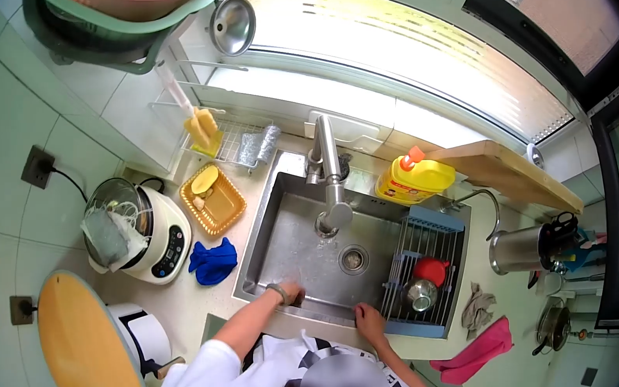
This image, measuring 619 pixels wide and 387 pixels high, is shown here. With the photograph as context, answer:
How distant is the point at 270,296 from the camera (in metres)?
0.489

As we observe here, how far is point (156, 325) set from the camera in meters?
0.490

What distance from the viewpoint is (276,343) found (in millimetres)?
467

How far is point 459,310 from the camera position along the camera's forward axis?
0.588m

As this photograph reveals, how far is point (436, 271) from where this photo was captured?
0.644m

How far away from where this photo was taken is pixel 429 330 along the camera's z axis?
0.586 m

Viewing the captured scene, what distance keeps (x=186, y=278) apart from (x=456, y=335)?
2.785 ft

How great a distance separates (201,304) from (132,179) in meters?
0.460

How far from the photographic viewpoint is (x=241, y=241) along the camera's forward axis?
2.031 ft

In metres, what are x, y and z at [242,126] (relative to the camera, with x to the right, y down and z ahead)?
(-0.199, -0.203, 0.686)

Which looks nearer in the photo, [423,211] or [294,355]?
[294,355]

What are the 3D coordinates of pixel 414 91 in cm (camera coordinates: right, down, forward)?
(29.9, -29.1, 59.5)

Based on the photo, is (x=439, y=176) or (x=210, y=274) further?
(x=210, y=274)

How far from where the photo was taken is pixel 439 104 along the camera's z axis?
1.949ft

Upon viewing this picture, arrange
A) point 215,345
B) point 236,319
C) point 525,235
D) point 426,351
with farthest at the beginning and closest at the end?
point 525,235, point 426,351, point 236,319, point 215,345

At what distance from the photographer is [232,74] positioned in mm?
612

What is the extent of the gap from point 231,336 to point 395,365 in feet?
1.167

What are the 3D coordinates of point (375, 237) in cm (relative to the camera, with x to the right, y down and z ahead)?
(24.5, 16.0, 86.4)

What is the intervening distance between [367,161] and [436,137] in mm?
218

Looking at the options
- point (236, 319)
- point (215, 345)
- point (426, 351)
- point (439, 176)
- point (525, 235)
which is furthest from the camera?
point (525, 235)

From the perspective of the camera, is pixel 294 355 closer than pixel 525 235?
Yes

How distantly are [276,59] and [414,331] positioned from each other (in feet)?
2.935

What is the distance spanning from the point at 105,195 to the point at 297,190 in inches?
25.80
